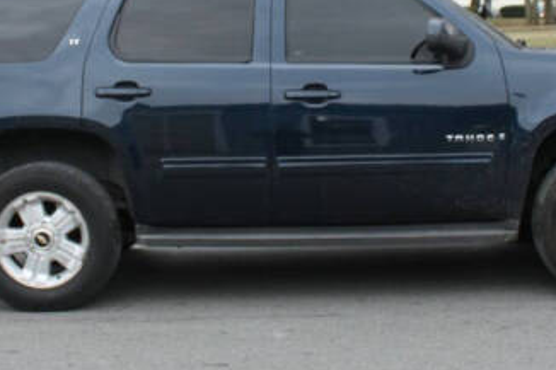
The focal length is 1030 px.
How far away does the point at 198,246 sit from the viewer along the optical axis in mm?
5720

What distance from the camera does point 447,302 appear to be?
580cm

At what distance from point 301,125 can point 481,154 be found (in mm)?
989

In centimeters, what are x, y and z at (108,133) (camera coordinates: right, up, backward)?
(-92, 28, -561)

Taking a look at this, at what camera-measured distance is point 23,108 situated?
18.5 feet

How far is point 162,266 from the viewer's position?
273 inches

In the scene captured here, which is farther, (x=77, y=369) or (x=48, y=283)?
(x=48, y=283)

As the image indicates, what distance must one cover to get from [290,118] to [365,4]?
81cm

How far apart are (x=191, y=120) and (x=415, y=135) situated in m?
1.21

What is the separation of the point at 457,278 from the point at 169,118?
207cm

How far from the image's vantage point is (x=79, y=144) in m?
5.86

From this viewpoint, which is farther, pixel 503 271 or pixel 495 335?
pixel 503 271

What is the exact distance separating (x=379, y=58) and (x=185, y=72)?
42.2 inches

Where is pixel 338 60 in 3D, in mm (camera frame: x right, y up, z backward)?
(333, 684, -5633)

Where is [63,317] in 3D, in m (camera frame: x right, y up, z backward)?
(-1.16, -0.71, -5.69)

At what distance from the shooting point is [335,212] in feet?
18.6

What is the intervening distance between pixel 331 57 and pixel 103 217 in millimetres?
1516

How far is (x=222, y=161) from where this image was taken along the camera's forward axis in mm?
5585

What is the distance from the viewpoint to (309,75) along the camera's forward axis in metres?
5.57

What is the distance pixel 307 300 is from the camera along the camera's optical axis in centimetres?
595

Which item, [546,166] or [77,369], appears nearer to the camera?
[77,369]
